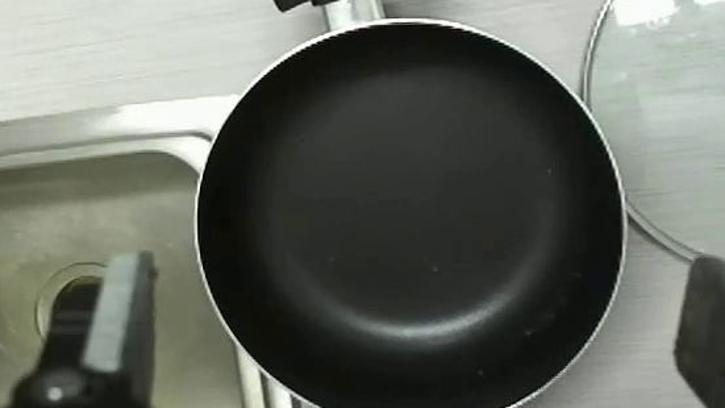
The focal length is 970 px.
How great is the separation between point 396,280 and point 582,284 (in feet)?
0.412

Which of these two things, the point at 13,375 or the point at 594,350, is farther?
the point at 13,375

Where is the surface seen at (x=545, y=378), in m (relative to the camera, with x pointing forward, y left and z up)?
(0.617, -0.110, -0.107)

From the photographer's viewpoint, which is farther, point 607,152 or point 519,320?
point 519,320

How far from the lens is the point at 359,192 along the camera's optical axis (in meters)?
0.682

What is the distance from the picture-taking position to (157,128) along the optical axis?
66.9 centimetres

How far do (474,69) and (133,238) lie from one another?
39.2cm

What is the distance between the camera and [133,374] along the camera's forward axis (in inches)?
4.77

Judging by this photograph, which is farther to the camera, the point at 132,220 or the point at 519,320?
the point at 132,220

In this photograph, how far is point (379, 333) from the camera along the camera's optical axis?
0.702m

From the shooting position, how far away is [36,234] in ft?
2.911

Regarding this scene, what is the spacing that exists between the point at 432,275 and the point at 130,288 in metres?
0.561

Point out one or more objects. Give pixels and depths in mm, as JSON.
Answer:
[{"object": "pot", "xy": [416, 203], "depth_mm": 680}, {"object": "lid", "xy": [716, 165], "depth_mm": 656}]

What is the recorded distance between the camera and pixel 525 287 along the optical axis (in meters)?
0.686

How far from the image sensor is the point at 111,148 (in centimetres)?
67.8

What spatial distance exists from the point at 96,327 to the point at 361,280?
22.46 inches

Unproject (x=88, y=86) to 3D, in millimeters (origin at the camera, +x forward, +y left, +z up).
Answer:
(675, 197, 85)

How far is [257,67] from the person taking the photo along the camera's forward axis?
2.169 feet
